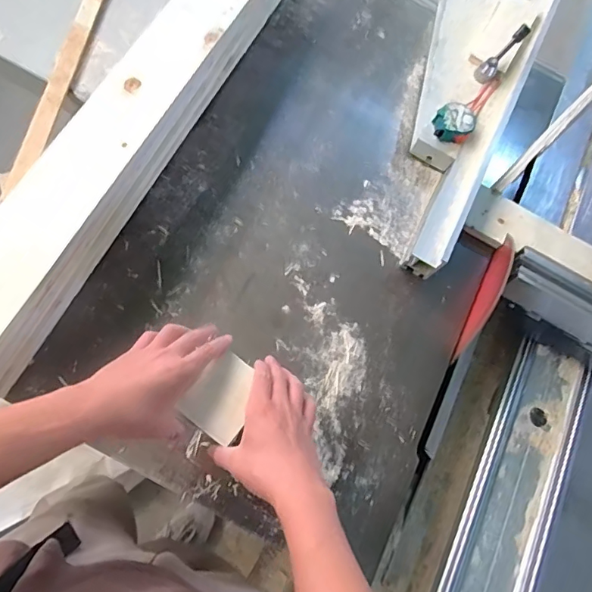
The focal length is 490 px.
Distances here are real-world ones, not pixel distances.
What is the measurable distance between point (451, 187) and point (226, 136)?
367 mm

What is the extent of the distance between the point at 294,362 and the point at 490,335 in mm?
429

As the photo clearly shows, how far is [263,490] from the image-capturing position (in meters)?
0.463

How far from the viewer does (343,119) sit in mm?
817

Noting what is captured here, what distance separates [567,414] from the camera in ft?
2.755

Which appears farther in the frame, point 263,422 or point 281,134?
point 281,134

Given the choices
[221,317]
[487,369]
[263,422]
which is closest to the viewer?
[263,422]

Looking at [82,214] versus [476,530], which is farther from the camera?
[476,530]

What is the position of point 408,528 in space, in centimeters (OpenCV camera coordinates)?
(18.2, 37.7, 79.0)

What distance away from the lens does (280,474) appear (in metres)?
0.465

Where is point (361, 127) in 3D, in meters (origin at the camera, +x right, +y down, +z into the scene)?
(0.111, -0.284, 0.823)

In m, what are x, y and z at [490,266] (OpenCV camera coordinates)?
(0.316, -0.049, 0.794)

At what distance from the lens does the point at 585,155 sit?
906 millimetres

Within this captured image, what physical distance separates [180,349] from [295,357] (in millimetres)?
218

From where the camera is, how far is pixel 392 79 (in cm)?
86.5

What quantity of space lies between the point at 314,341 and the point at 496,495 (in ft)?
1.301

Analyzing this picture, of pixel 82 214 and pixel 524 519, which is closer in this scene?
pixel 82 214

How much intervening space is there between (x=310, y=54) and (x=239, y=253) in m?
0.383

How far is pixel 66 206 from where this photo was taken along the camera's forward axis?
0.549 m

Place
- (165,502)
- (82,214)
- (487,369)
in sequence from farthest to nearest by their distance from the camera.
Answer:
1. (165,502)
2. (487,369)
3. (82,214)

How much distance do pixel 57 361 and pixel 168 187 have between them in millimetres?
287

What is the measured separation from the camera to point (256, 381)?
1.754 ft

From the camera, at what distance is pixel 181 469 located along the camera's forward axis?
0.620 meters
